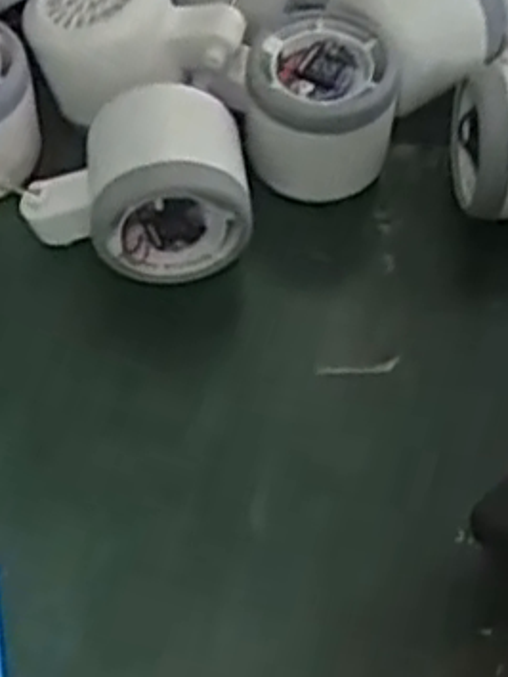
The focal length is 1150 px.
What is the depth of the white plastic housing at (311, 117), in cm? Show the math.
Edges: (319, 9), (319, 203)
Actual size ≈ 7.8 cm
Size in the image = 203 − 9 = 194 px
Depth = focal length × actual size ÷ size in the image = 1150 × 7.8 ÷ 194 = 46.2 cm
